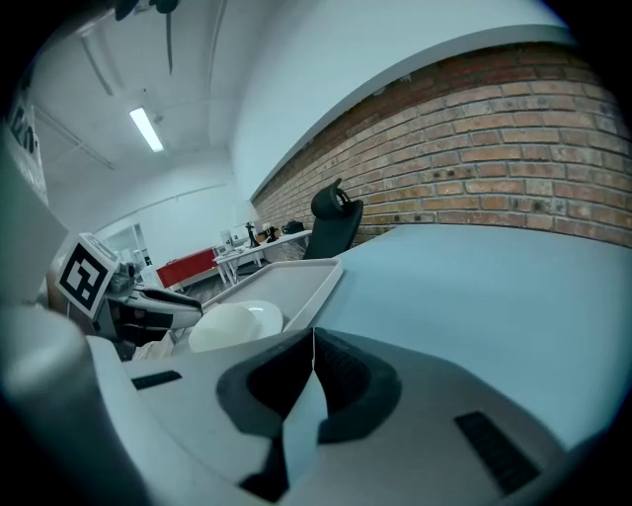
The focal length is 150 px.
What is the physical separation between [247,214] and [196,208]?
296.4cm

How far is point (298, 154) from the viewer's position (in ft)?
3.849

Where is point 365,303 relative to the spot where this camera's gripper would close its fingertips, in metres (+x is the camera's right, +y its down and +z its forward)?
(0.083, 0.018, 0.099)

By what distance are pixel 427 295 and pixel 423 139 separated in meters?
0.674

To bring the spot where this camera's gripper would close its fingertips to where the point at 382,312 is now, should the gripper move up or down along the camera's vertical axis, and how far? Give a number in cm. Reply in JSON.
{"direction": "down", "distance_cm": 2.3}

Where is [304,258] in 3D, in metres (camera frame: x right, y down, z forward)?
(-0.062, 0.020, 0.967)

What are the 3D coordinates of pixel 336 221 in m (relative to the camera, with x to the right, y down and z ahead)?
(0.106, -0.162, 0.703)

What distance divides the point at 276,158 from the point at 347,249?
1240mm

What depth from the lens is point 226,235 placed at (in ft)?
3.446

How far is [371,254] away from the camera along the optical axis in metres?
0.391

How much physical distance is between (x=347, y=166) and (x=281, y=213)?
1226mm

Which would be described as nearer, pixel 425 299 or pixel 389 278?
pixel 425 299

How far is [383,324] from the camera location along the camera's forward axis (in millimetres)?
160

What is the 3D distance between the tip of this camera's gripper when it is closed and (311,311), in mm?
90

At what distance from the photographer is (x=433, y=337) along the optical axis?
119 mm

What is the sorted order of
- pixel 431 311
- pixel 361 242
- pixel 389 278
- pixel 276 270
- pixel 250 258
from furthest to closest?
1. pixel 250 258
2. pixel 361 242
3. pixel 276 270
4. pixel 389 278
5. pixel 431 311

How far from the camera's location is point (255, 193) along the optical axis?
7.268 feet

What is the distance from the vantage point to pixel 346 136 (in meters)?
0.747

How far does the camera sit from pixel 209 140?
2.507m

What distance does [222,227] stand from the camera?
3172 millimetres

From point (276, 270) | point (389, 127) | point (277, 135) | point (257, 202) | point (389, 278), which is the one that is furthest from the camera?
point (257, 202)

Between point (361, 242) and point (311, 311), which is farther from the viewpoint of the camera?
point (361, 242)

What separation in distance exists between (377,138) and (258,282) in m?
0.842

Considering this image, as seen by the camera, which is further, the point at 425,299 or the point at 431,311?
the point at 425,299

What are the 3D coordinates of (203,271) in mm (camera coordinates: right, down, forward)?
(-2211, 318, 2588)

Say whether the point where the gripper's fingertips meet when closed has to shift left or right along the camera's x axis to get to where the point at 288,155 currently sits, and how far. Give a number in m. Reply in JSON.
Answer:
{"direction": "left", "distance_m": 0.213}

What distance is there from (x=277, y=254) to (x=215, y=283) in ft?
5.464
